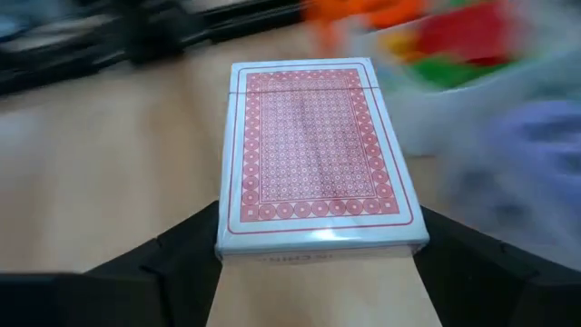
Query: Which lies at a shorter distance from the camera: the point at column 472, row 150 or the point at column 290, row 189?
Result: The point at column 290, row 189.
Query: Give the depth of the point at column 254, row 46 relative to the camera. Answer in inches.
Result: 16.3 inches.
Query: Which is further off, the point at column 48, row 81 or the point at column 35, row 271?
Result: The point at column 48, row 81.
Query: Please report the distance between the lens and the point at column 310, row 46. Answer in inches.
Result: 16.0 inches.
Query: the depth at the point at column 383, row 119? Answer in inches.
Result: 4.5 inches.
